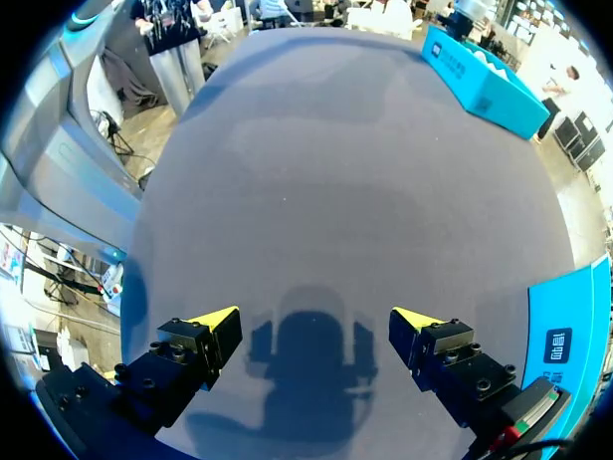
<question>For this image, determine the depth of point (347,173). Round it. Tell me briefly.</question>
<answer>Depth: 26 cm.</answer>
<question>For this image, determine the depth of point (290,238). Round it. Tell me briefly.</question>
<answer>Depth: 24 cm.</answer>
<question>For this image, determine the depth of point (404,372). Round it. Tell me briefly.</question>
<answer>Depth: 17 cm.</answer>
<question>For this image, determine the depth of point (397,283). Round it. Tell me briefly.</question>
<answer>Depth: 21 cm.</answer>
